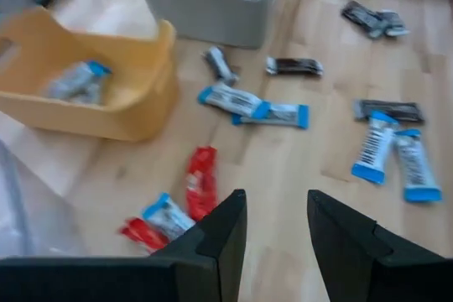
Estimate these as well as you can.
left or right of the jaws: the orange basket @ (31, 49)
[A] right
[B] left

[B]

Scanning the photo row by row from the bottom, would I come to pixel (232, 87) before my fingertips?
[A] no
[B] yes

[A]

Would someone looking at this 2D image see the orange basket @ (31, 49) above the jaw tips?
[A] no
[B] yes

[B]

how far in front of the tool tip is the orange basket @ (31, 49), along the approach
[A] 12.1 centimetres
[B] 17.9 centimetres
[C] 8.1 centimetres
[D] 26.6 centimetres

[D]

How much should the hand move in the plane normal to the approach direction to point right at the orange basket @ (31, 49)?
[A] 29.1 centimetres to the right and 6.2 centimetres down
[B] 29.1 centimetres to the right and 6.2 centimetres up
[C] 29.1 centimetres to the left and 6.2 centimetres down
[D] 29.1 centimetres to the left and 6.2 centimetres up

[D]

